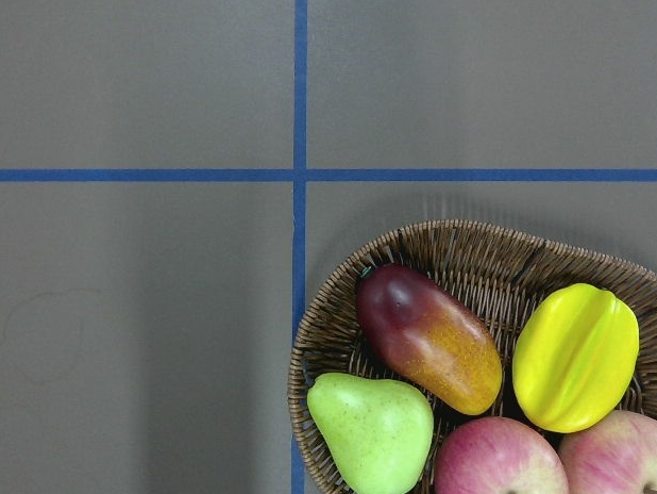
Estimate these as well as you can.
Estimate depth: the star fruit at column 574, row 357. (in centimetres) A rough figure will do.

Around 32 centimetres.

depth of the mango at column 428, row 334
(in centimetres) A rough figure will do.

Around 32 centimetres.

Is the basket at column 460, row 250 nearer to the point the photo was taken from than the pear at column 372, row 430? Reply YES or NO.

NO.

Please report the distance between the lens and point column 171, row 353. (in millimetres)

Around 385 millimetres.

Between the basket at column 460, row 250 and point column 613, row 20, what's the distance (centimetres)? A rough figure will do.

Around 23 centimetres.

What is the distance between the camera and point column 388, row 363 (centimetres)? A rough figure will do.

Around 33 centimetres.

